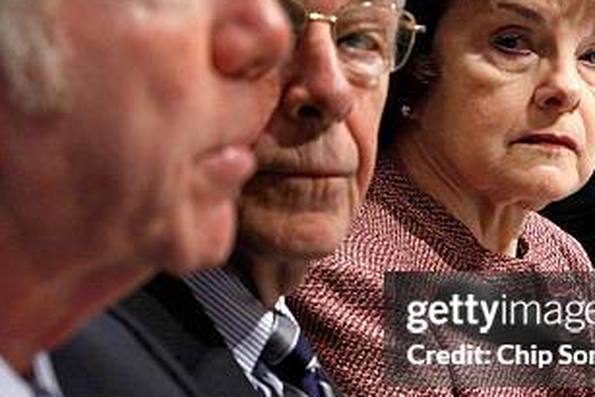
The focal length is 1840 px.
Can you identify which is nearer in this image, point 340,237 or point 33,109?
point 33,109

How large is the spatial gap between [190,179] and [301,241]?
2.22ft

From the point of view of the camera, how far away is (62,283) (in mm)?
1001

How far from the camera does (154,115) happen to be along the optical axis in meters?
0.98

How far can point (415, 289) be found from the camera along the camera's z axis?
2.01 meters

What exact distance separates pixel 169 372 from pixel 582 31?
108cm

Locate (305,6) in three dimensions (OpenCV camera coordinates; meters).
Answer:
(0.01, -0.18, 1.70)

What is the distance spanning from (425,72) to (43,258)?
1294 millimetres

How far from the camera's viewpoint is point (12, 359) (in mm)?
1010

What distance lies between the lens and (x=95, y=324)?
1253 mm

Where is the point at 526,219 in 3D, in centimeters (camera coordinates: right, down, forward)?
(29, 3, 233)

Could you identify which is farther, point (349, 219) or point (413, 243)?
point (413, 243)

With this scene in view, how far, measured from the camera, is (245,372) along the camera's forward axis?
154 cm

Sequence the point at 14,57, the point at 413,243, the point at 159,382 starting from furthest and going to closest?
the point at 413,243, the point at 159,382, the point at 14,57

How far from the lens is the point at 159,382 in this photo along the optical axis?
125cm

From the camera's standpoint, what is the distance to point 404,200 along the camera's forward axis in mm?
2142

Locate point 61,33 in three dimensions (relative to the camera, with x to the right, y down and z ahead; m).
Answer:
(-0.12, -0.08, 0.94)

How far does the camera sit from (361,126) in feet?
5.81

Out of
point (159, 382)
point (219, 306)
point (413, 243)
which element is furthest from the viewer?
point (413, 243)

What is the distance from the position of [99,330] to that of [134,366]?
0.04 m

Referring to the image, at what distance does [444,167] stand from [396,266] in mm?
223

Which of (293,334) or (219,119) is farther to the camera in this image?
(293,334)

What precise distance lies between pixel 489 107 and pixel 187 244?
1.24 metres
